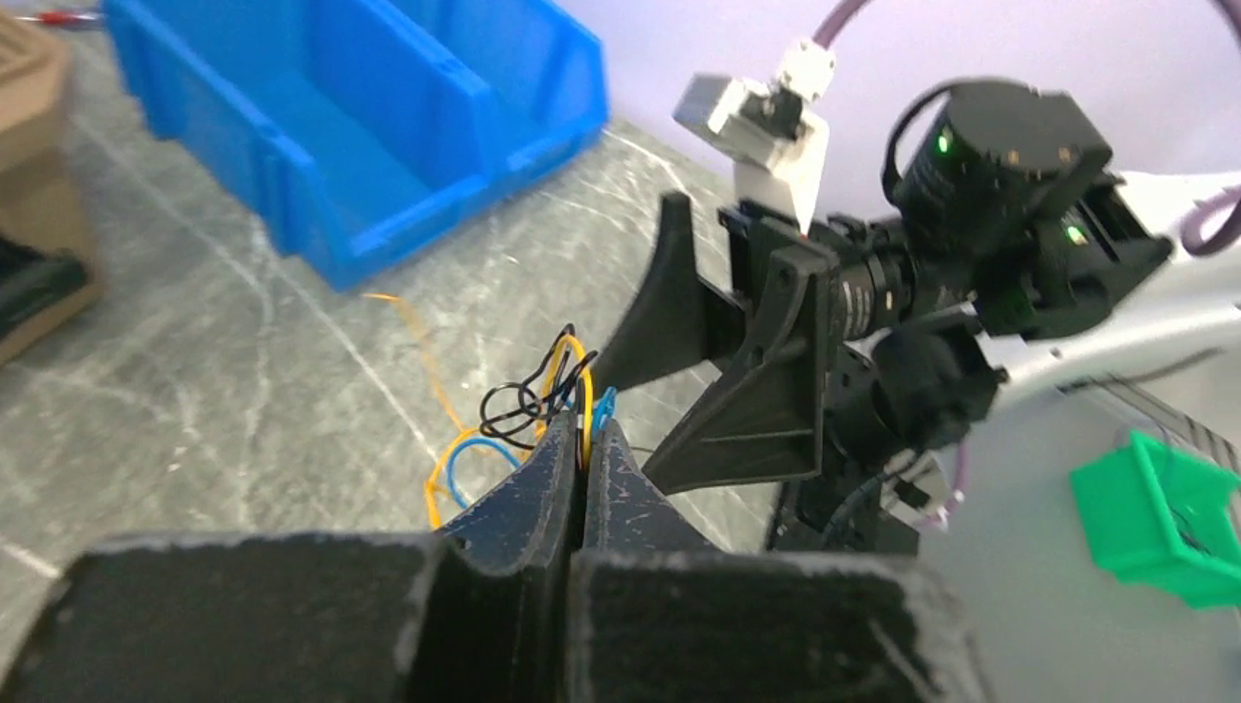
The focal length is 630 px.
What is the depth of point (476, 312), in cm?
49.3
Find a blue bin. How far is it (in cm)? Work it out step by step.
Location: (372, 113)
Edge pixels: (183, 144), (589, 144)
Apparent span = 589 − 183 = 406 px
True span ≈ 32.1 cm
Depth = focal length × true span / apparent span = 630 × 32.1 / 406 = 49.8 cm
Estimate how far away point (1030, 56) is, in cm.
55.0
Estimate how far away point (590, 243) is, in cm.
57.7
